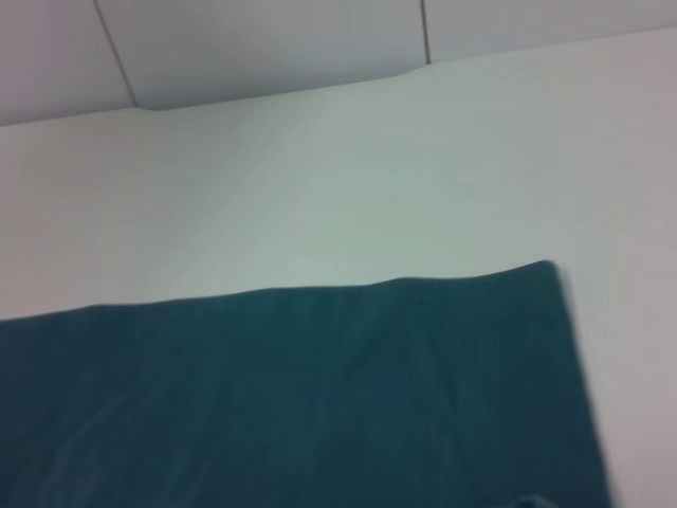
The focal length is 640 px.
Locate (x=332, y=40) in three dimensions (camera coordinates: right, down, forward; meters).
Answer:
(-0.015, -0.257, 0.767)

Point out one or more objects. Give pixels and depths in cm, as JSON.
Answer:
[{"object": "shirt", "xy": [297, 402], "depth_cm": 39.9}]

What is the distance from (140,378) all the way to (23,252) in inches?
10.07

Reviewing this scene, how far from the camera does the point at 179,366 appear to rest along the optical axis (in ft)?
1.467

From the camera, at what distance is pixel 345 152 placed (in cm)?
65.5

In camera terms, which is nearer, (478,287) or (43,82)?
(478,287)

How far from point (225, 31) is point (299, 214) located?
31.9 cm

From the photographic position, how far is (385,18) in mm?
745

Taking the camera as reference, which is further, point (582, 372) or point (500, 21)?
point (500, 21)

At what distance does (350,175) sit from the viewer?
0.617 meters

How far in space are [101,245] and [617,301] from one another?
1.466 feet

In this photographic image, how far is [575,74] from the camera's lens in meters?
0.692

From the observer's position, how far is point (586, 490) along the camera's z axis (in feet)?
1.058

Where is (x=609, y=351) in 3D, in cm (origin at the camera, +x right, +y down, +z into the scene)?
(15.8, 5.7, 38.6)

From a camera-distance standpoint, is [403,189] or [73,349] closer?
[73,349]

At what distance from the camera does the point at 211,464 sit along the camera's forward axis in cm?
37.5

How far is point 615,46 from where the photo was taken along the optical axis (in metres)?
0.729

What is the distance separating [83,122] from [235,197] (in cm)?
36.1
